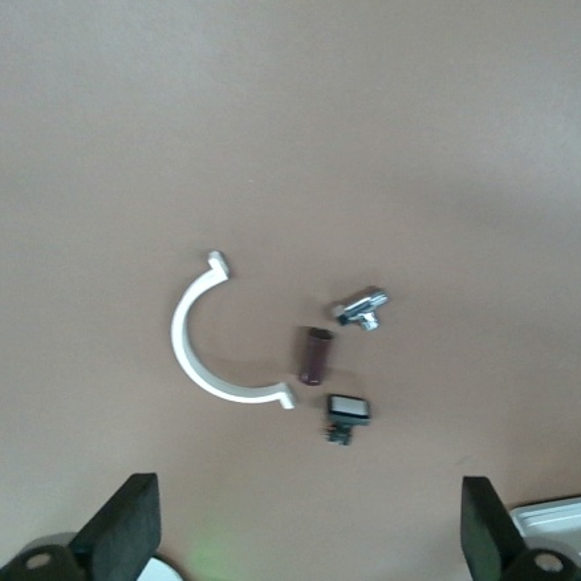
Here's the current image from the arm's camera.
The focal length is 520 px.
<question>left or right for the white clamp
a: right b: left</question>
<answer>b: left</answer>
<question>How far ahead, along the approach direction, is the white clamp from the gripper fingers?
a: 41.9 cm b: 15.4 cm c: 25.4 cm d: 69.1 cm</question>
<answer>a: 41.9 cm</answer>
